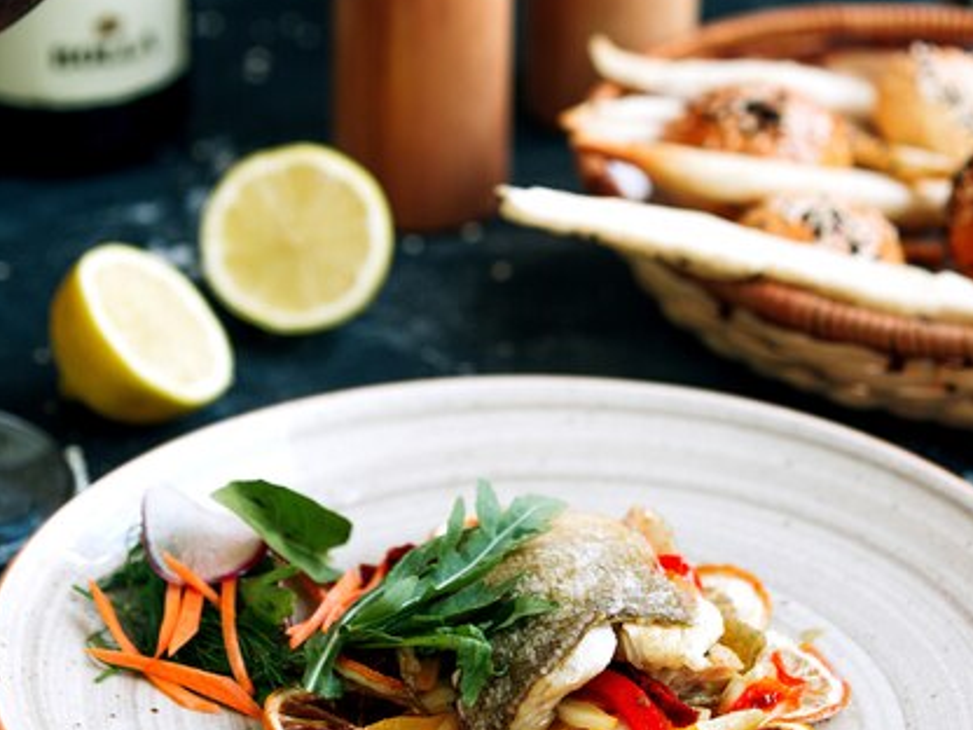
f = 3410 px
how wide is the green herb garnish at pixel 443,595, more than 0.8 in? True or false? True.
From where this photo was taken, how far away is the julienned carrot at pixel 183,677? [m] The camera is 0.861 m from the julienned carrot at pixel 183,677.
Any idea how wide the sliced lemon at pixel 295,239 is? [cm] Probably around 6.0 cm.
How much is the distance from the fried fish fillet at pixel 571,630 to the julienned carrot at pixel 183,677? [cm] Around 10.5 cm, point to point.
